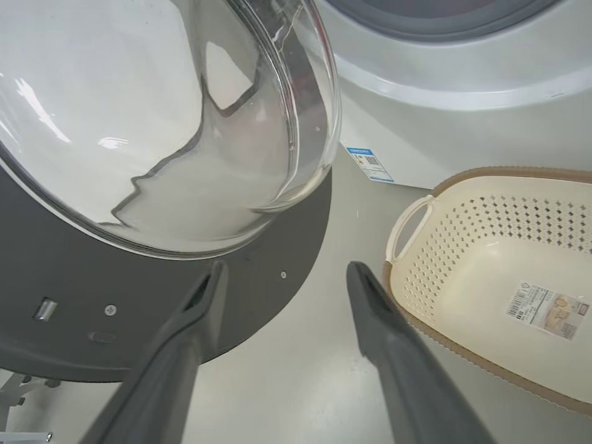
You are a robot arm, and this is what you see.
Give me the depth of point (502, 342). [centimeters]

41.1 centimeters

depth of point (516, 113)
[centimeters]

33.6 centimeters

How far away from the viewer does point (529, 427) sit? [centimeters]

35.5 centimeters

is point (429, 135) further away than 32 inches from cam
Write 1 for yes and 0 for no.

0

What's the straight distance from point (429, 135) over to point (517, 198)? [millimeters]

143 millimeters

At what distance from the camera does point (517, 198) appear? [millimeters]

412 millimeters

